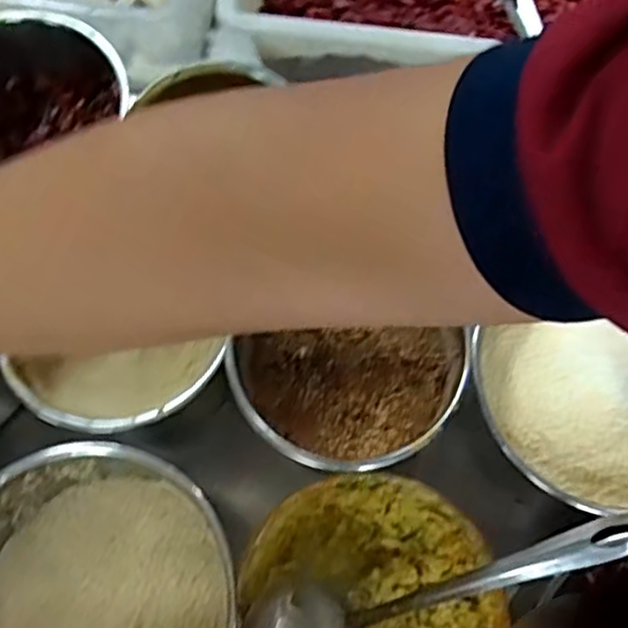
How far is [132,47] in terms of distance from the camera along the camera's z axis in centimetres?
62.7

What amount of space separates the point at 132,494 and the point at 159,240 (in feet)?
0.997

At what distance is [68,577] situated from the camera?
1.533 ft

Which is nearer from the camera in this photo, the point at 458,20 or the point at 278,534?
the point at 278,534

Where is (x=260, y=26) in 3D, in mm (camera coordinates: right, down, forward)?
(-41, -228, 540)

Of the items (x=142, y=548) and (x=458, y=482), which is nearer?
(x=142, y=548)

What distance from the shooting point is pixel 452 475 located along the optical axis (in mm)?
597

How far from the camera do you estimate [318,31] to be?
1.741ft

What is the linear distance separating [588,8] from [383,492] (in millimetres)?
375

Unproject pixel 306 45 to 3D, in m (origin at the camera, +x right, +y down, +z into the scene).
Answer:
(-0.006, -0.218, 0.552)

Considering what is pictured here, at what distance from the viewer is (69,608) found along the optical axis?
0.464 metres

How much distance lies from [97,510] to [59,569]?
4.0 cm

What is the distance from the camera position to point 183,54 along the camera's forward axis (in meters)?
0.639

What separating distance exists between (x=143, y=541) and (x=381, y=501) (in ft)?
0.527

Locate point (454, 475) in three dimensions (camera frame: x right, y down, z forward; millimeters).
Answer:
(121, 136, 597)

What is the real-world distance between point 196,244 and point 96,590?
326 mm

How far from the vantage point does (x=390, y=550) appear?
486mm

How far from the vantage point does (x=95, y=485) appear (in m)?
0.491

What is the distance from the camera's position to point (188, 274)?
0.795 feet

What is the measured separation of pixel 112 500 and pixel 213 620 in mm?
103
